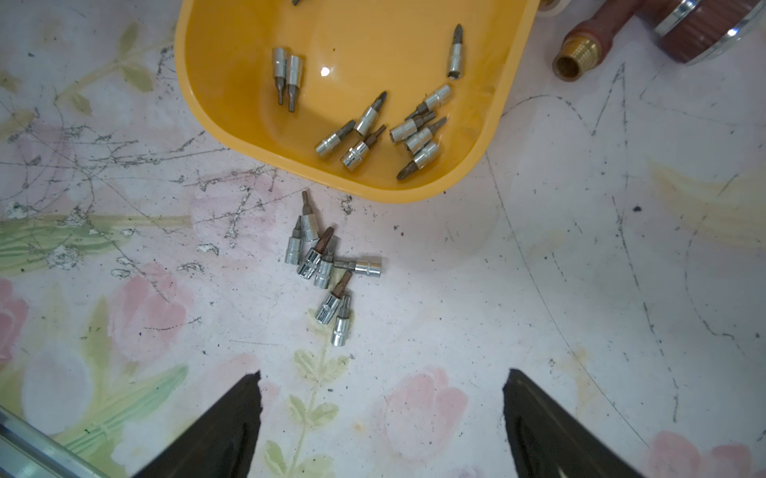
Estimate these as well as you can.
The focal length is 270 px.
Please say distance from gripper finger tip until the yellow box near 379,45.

19.8 cm.

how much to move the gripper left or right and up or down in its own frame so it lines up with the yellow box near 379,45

0.2 cm to the left; 11.4 cm up.

